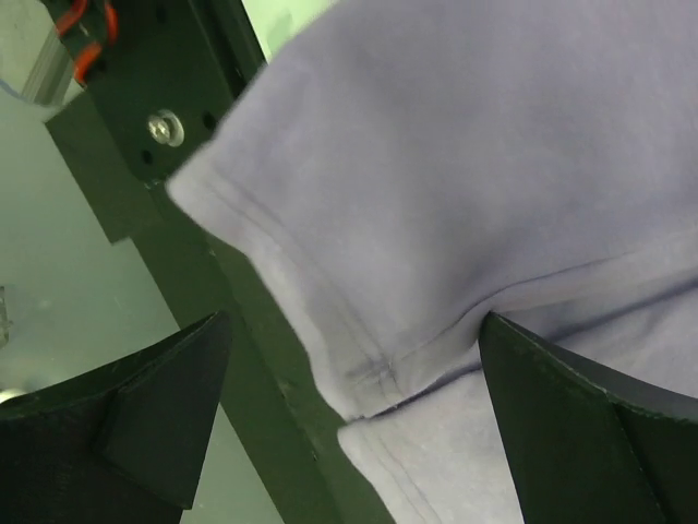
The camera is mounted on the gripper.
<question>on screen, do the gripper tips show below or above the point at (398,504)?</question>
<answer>above</answer>
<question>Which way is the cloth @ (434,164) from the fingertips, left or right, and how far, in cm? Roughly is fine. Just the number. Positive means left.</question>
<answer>-3</answer>
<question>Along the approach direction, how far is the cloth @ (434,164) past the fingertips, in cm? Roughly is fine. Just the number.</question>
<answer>4</answer>
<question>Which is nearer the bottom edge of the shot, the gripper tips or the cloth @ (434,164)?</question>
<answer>the gripper tips</answer>
